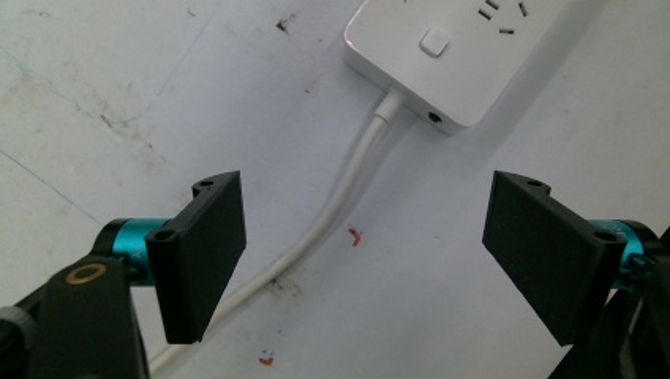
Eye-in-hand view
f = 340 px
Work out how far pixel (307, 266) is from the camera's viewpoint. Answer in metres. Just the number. 0.211
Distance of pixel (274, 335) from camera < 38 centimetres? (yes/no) Yes.
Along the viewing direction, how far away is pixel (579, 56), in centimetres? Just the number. 20.1
